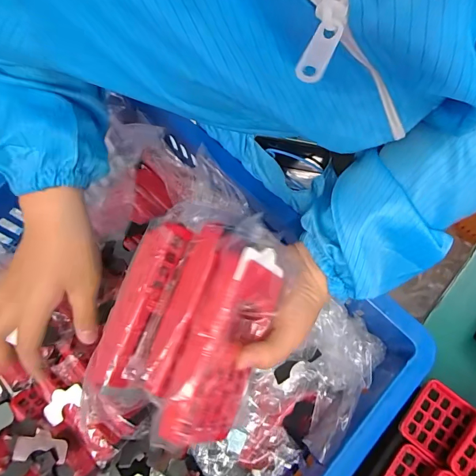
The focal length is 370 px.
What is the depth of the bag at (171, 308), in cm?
24.7
